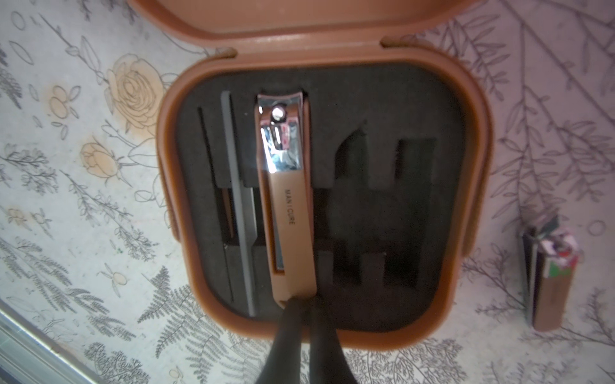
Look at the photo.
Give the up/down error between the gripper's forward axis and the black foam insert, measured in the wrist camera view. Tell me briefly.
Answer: Nudge it 0.071 m up.
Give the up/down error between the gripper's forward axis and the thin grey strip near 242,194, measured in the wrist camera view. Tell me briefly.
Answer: Nudge it 0.049 m up.
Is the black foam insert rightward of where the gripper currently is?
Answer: Yes.
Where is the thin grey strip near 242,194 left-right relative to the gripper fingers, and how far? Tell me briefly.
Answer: For the thin grey strip near 242,194: 0.024 m left.
